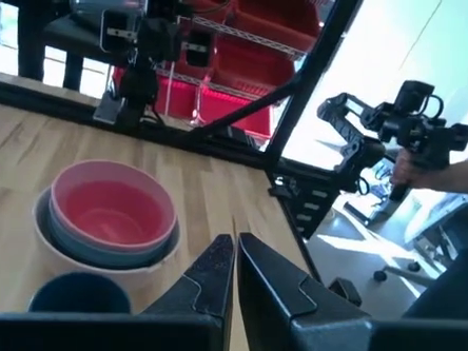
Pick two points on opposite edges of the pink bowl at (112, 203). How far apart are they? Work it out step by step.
Real size ~ 14.8 cm
Opposite edges: (52, 194), (175, 217)
Size in the image = sqrt((175 - 52)**2 + (217 - 194)**2) = 125 px
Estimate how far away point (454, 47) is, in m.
2.55
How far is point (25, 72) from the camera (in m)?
1.03
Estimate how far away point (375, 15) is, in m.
2.59
